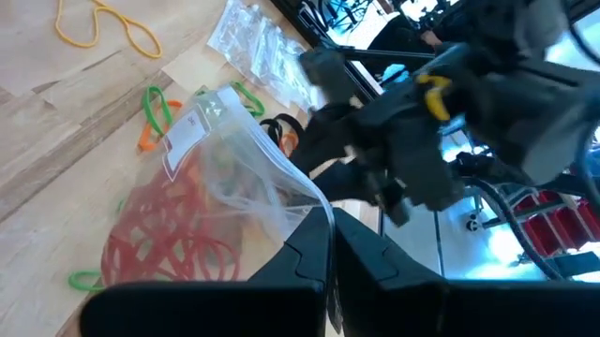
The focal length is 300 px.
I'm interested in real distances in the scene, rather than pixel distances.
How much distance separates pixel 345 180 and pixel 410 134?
0.249ft

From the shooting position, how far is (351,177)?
0.905 feet

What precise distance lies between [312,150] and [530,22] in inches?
7.15

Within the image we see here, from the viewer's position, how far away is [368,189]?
0.27 metres

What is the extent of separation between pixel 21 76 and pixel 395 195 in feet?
1.07

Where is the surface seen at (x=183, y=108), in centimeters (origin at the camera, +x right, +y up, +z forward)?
(-13.2, 7.0, 33.7)

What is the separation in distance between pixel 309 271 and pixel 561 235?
14.524ft

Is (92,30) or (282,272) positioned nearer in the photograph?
(282,272)

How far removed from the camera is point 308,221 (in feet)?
0.30

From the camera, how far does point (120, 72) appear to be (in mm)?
305

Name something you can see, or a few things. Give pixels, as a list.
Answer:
- clear plastic bag (219, 178)

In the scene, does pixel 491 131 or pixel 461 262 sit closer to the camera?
pixel 491 131

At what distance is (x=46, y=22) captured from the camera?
0.897ft

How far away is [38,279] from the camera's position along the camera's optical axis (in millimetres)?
197

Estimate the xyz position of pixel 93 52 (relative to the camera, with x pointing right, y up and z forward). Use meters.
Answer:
(-0.204, 0.116, 0.293)

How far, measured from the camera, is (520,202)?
11.306ft

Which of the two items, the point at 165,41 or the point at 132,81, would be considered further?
the point at 165,41

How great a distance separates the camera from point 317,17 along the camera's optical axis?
0.67 meters
